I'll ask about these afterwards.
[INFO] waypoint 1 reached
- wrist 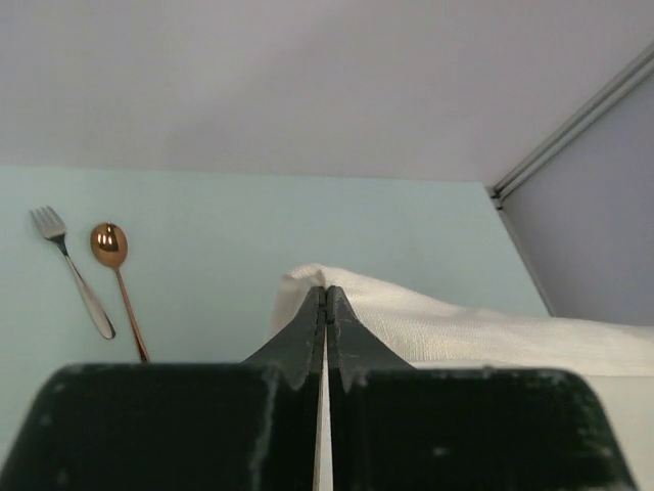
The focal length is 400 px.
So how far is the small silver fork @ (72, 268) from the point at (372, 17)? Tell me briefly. About 45.1 centimetres.
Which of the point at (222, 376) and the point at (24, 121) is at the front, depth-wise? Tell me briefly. The point at (222, 376).
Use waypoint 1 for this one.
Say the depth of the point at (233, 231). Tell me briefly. Estimated at 56.9 centimetres.
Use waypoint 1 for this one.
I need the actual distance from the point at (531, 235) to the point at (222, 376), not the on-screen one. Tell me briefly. Best guess: 90.8 centimetres.
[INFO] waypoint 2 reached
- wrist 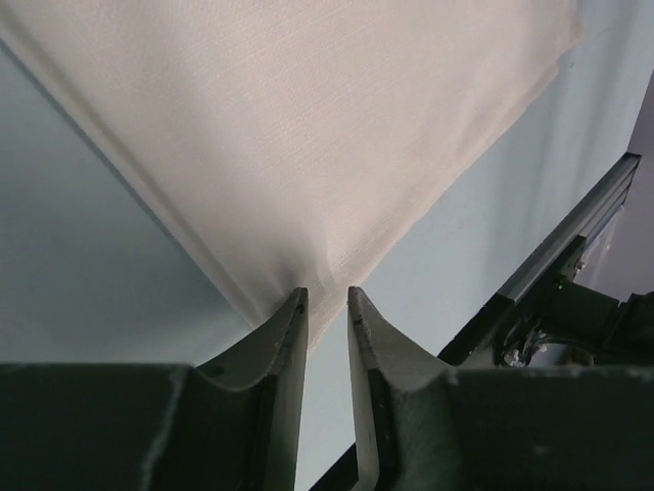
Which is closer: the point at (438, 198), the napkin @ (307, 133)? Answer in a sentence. The napkin @ (307, 133) is closest.
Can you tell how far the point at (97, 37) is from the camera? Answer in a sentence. It's roughly 8.4 centimetres from the lens.
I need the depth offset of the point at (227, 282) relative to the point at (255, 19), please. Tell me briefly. 2.6 centimetres farther.
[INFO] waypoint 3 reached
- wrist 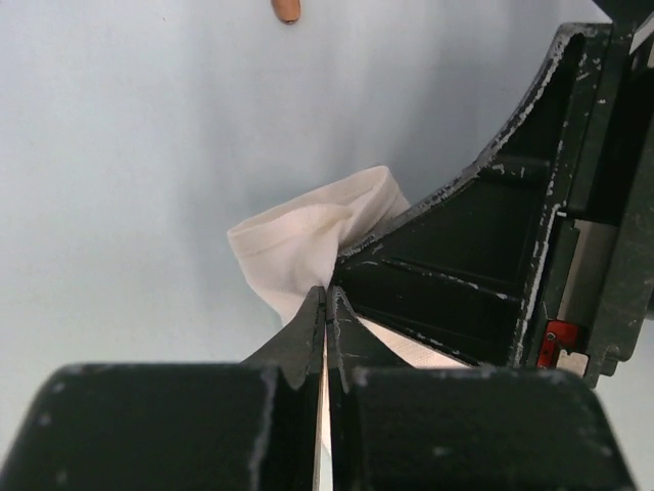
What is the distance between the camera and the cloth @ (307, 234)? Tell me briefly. Somewhere near 15.6 centimetres.
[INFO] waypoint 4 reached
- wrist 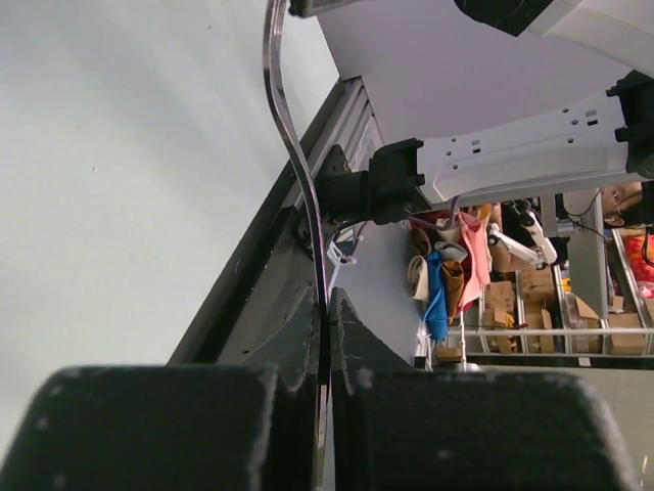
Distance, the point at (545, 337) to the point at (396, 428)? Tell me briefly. ~446.7 centimetres
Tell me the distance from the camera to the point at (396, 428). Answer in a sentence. The depth is 3.2 centimetres.
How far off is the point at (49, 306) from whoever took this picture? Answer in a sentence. It's roughly 23.0 centimetres from the lens.
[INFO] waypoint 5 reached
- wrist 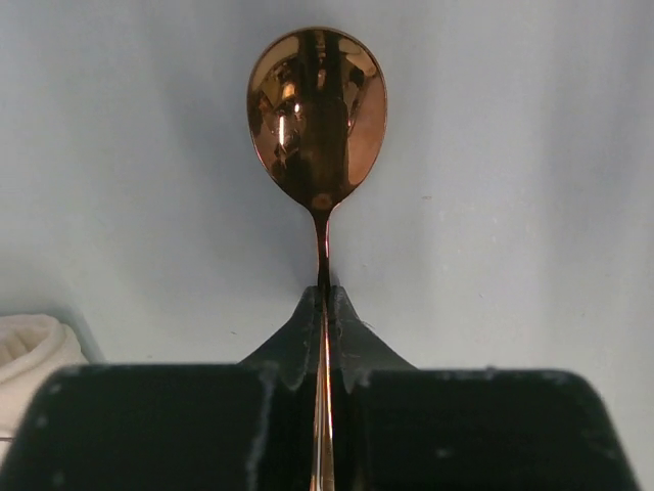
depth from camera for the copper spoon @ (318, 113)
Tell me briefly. Maybe 11.4 centimetres.
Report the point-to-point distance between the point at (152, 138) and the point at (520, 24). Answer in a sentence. It comes to 11.5 centimetres.
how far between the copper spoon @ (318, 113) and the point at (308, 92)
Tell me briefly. Just about 0.6 centimetres.
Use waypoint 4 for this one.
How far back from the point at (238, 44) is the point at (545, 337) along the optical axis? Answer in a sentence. It's 345.9 centimetres farther away.
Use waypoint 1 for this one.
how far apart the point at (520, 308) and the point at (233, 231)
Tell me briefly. Best guess: 50.8 centimetres.
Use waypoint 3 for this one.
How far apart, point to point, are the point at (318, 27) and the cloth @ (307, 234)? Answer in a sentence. That's roughly 8.8 centimetres.
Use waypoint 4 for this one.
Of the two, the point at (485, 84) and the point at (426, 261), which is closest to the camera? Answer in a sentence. The closer one is the point at (485, 84).
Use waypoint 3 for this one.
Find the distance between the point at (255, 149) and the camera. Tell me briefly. Estimated at 17.0 centimetres.
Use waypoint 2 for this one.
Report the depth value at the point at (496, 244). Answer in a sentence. It's roughly 29.9 centimetres from the lens.
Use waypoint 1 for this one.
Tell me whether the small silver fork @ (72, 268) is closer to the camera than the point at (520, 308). Yes.
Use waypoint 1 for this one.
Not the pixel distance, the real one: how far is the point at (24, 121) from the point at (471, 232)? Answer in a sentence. I'd say 69.6 centimetres.
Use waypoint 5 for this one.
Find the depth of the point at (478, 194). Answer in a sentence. I'd say 13.3 centimetres.
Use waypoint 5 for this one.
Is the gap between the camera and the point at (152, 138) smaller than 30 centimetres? Yes.
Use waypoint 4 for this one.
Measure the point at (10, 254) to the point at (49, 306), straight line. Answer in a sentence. I get 3.5 centimetres.
